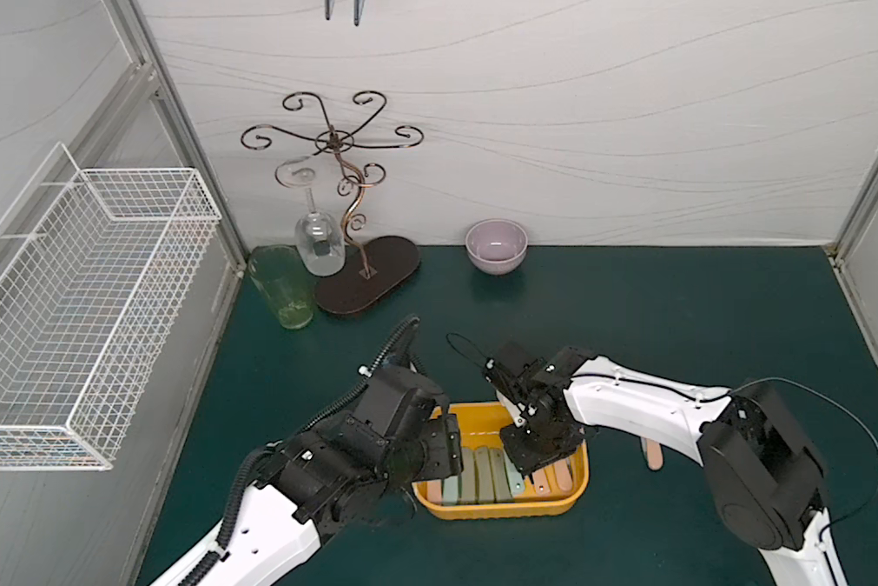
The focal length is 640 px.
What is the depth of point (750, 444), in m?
0.613
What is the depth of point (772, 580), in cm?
63.5
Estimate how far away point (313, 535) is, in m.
0.505
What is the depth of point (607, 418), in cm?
65.0
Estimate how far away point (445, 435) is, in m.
0.684
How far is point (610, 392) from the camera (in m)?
0.655
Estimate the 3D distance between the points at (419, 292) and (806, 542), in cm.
81.7
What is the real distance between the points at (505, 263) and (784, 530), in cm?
70.6
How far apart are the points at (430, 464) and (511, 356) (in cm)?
17.4
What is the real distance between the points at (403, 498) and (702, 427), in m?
0.316
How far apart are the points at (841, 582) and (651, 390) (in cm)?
26.2
